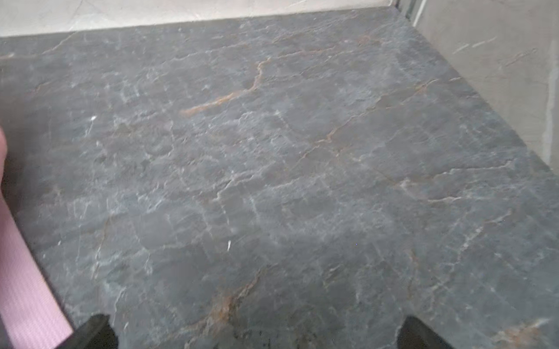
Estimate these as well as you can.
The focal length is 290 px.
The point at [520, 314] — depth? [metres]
0.184
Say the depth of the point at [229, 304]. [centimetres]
17.3
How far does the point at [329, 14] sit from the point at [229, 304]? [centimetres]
36.2
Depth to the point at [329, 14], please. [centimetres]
39.1
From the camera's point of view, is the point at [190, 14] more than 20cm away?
yes
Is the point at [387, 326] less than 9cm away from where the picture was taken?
no
